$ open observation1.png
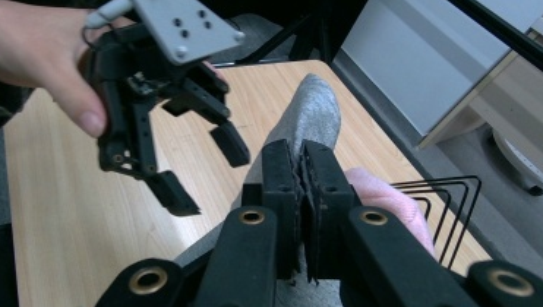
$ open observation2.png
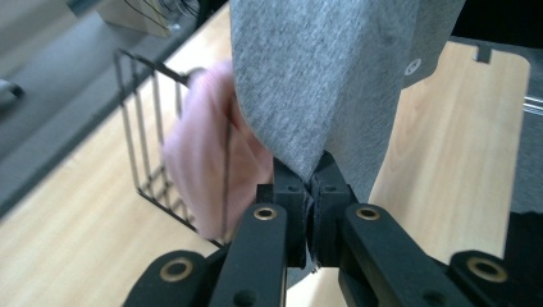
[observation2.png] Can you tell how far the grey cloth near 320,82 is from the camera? About 8.9 cm
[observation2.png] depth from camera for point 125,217 About 38.2 cm
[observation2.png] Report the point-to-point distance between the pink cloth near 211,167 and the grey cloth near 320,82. About 17.4 cm
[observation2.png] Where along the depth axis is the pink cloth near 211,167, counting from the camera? About 24.6 cm
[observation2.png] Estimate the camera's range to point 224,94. About 22.2 cm
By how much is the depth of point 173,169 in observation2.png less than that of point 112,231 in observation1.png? 12.0 cm
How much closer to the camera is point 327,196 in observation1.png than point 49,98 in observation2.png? 138.2 cm
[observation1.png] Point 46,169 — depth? About 38.7 cm
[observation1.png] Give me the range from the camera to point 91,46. About 20.2 cm
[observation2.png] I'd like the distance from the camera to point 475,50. About 47.3 cm
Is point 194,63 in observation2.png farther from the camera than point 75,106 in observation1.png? Yes
